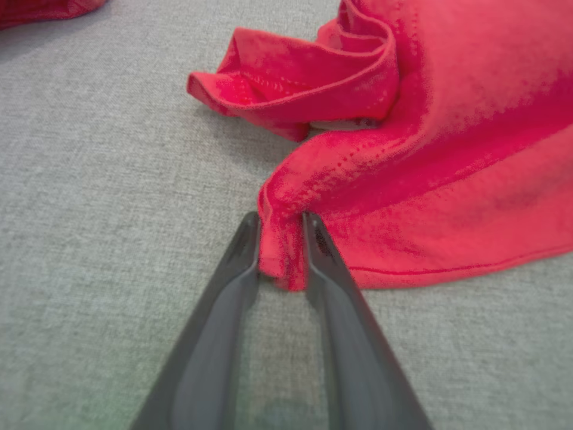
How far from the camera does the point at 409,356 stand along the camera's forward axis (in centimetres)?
8.7

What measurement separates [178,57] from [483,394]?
18.1cm

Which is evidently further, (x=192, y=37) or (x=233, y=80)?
(x=192, y=37)

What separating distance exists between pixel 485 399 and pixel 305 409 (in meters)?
0.052

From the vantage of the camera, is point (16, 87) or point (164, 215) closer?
point (164, 215)

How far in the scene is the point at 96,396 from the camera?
0.074m

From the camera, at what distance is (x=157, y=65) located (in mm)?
137

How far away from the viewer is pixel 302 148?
0.318 ft

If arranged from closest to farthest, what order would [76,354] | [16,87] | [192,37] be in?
[76,354]
[16,87]
[192,37]

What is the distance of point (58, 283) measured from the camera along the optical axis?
0.085m

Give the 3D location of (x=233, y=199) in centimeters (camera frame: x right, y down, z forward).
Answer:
(-1.9, -0.6, 10.4)

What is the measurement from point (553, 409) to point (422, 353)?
1.63 inches

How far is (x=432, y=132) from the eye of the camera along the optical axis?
9.2 cm

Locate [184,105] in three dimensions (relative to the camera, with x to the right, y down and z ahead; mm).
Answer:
(-45, -48, 124)

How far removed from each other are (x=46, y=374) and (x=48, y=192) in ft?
0.197

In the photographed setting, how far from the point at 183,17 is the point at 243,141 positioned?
106 millimetres

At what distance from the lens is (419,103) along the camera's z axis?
0.091 m

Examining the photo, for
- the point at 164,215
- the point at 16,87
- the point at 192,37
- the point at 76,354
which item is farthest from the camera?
the point at 192,37

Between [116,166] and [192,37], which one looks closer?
[116,166]

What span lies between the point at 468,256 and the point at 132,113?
5.54 inches

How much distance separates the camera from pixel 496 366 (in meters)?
0.088

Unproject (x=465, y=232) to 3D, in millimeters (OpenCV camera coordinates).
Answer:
(63, 6, 104)

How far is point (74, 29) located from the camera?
5.90 inches
